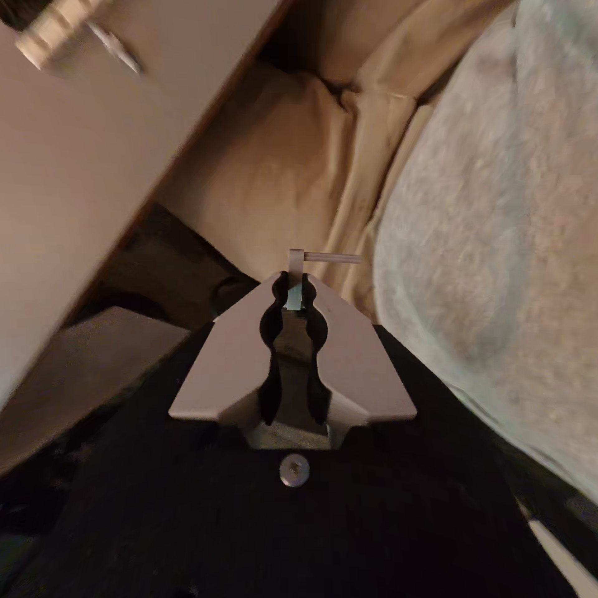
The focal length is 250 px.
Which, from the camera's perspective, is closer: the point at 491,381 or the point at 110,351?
the point at 491,381

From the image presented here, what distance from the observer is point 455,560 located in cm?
4.0

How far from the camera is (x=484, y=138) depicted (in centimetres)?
14.9

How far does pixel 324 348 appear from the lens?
0.08 meters

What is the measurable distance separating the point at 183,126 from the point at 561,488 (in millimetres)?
498

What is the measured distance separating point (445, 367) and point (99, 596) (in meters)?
0.21

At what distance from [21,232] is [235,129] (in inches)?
7.03

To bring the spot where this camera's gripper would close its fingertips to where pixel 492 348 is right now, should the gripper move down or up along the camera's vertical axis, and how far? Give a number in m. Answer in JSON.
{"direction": "down", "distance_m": 0.045}

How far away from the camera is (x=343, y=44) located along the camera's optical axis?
8.57 inches

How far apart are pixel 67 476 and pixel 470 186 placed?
0.98 meters

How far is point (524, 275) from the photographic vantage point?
13.5cm

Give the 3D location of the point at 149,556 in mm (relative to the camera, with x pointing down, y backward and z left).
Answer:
(41, -40, 24)

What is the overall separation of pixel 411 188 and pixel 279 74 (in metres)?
0.17

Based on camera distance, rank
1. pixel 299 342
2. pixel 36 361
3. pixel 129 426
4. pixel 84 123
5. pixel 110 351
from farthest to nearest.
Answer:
pixel 110 351, pixel 299 342, pixel 36 361, pixel 84 123, pixel 129 426

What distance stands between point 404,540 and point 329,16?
318 millimetres

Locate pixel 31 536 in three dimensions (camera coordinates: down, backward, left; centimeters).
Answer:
(48.8, -51.5, 54.8)

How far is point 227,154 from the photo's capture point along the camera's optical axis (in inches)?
8.98

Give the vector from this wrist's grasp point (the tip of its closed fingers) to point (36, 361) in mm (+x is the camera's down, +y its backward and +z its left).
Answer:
(69, -70, 233)

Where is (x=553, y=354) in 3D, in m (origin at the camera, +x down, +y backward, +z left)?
(0.029, -0.129, -0.131)

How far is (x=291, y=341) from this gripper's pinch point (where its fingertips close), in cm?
34.1

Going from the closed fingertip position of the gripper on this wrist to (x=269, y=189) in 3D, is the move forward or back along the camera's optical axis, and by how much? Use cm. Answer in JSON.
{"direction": "forward", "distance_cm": 8.6}

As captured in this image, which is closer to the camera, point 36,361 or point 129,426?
point 129,426

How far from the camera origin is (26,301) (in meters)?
0.19

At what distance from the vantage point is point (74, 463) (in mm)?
682

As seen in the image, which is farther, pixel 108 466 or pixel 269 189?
pixel 269 189

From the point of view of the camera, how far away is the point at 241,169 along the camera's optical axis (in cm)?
23.3

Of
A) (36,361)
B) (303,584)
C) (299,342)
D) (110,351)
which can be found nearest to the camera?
(303,584)
